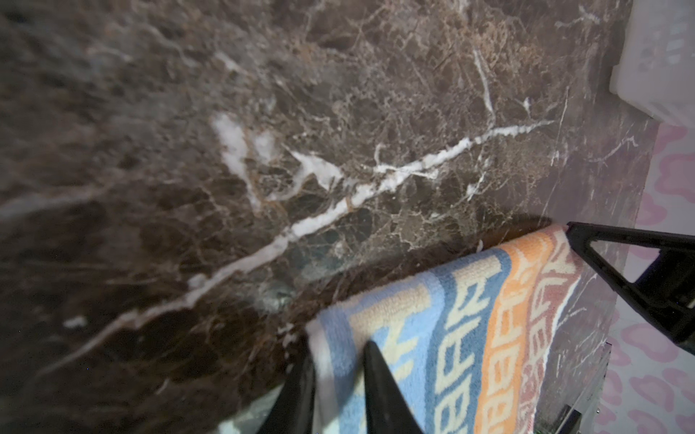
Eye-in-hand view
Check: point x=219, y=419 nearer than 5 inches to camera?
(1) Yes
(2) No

(1) Yes

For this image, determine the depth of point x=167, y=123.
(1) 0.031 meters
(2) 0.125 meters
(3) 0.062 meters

(3) 0.062 meters

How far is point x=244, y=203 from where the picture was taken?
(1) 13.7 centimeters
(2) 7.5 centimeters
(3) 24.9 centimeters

(2) 7.5 centimeters

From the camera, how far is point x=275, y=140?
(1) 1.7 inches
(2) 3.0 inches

(2) 3.0 inches

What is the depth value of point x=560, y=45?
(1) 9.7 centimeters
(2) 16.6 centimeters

(2) 16.6 centimeters

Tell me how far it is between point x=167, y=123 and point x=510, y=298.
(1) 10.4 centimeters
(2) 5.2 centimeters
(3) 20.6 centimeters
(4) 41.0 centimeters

(3) 20.6 centimeters

